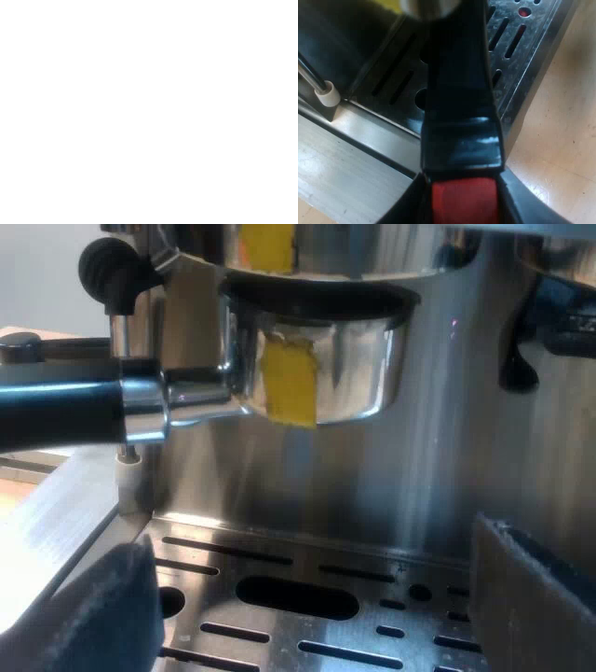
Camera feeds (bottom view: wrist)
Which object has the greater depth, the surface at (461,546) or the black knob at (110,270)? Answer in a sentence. Of the surface at (461,546) and the black knob at (110,270), the camera is farther from the surface at (461,546).
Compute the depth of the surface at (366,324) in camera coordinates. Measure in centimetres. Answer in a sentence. In this image, the depth of the surface at (366,324) is roughly 15.6 centimetres.
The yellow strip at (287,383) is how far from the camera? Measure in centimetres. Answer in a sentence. The z-distance from the camera to the yellow strip at (287,383) is 16.4 centimetres.
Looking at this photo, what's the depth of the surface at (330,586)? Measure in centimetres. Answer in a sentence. In this image, the depth of the surface at (330,586) is roughly 26.4 centimetres.
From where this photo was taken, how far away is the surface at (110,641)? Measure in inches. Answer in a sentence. In camera coordinates, the surface at (110,641) has a depth of 3.3 inches.
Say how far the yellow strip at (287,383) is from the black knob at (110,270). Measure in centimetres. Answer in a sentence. As the crow flies, the yellow strip at (287,383) to the black knob at (110,270) is 11.4 centimetres.
